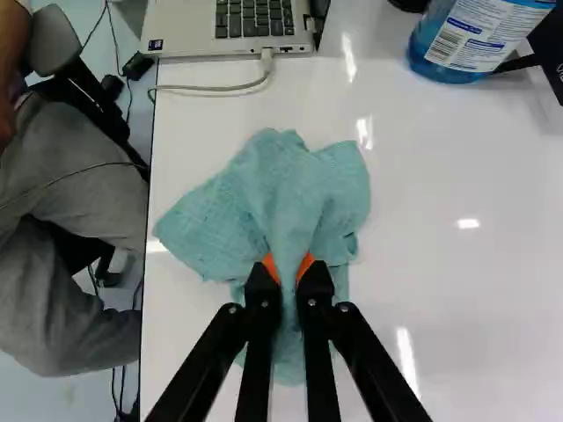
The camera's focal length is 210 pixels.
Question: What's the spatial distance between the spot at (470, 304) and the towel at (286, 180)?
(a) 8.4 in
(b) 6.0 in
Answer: a

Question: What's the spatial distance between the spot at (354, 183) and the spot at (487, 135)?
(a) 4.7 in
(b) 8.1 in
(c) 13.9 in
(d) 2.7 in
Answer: b

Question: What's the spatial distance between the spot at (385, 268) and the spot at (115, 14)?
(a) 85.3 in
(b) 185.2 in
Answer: a

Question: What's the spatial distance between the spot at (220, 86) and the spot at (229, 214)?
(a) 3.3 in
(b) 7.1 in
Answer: b

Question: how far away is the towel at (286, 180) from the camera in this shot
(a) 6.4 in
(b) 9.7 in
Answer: a

